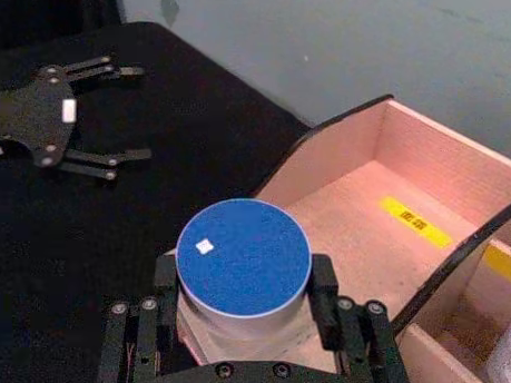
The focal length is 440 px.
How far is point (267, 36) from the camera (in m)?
0.550
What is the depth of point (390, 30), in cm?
39.3
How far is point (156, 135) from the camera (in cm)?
51.9
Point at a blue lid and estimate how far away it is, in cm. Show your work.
Location: (244, 261)
Opposite edges: (176, 257), (310, 257)
Apparent span = 310 − 176 = 134 px
Actual span ≈ 4.5 cm
Depth = focal length × actual span ÷ apparent span = 440 × 4.5 ÷ 134 = 14.8 cm
